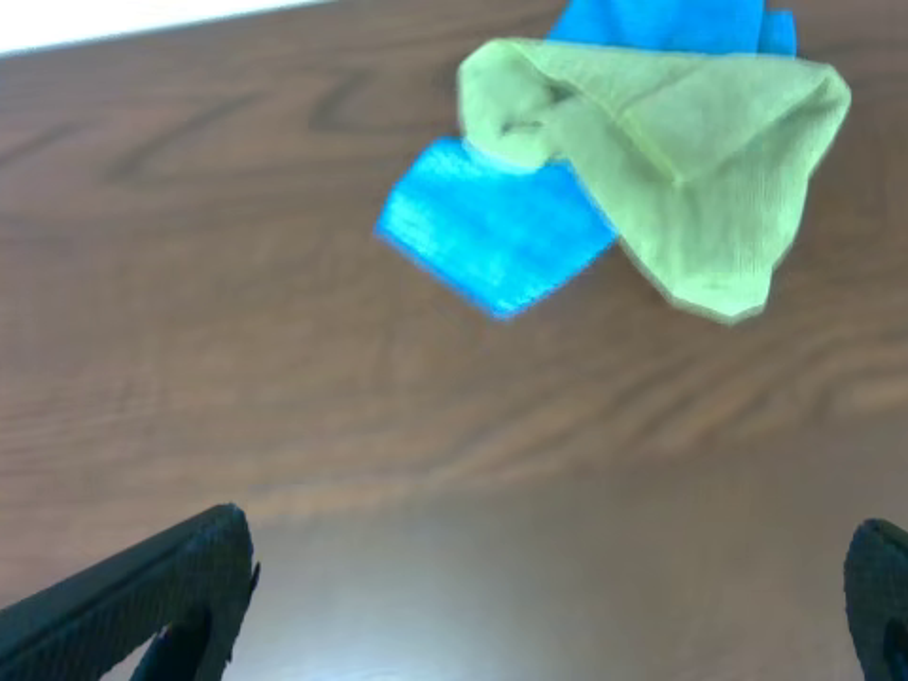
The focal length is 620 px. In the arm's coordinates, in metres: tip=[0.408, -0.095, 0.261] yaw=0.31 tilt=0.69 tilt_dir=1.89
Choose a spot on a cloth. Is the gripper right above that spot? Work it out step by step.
Cloth: at (691, 135)
Spot straight below the gripper: (550, 517)
Offset right in the image ≈ 0.079 m
Offset up in the image ≈ 0.208 m
Image right, in the arm's axes = (cos(yaw), sin(yaw)) = (cos(0.31), sin(0.31)) = (0.952, 0.305)
Image up, in the arm's axes = (-sin(yaw), cos(yaw)) = (-0.305, 0.952)
Move = offset right × image right + offset up × image up = 0.079 × (0.952, 0.305) + 0.208 × (-0.305, 0.952) = (0.012, 0.222) m
Goal = tip + move = (0.408, -0.095) + (0.012, 0.222) = (0.420, 0.127) m
Length of the move = √(0.012² + 0.222²) = 0.222 m
Lined up (within 0.02 m)? 0.222 ≥ 0.02, so no
